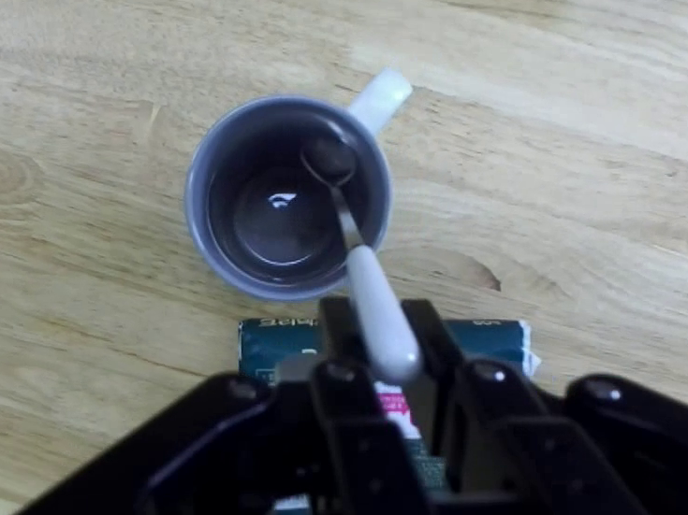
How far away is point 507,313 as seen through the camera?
0.415m

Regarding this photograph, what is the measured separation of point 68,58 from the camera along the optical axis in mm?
391

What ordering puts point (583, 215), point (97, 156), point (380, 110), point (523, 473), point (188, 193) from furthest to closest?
point (583, 215) > point (97, 156) > point (380, 110) > point (188, 193) > point (523, 473)

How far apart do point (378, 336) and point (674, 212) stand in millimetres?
331

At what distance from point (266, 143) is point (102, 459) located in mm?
249

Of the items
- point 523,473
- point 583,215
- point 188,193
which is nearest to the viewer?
point 523,473

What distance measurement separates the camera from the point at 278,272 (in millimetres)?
381

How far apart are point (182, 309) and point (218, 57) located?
5.92 inches

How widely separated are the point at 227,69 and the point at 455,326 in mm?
197

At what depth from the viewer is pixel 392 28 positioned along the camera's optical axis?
409 mm

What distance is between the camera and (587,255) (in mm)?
419

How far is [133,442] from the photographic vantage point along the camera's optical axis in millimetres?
103

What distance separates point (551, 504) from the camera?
90 millimetres

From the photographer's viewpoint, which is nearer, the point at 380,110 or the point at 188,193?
the point at 188,193

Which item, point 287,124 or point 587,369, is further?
point 587,369

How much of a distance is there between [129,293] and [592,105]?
29.1 centimetres

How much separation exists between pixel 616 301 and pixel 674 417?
0.316 m

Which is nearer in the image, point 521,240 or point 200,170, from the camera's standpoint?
point 200,170

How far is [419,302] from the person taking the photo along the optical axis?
167 mm

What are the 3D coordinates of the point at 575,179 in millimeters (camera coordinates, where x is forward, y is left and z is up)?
(418, -132, 45)

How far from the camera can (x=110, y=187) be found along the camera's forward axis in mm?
393

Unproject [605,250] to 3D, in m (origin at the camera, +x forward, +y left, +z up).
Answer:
(0.420, -0.149, 0.004)

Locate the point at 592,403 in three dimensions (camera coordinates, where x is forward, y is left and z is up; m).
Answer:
(0.123, -0.042, -0.025)
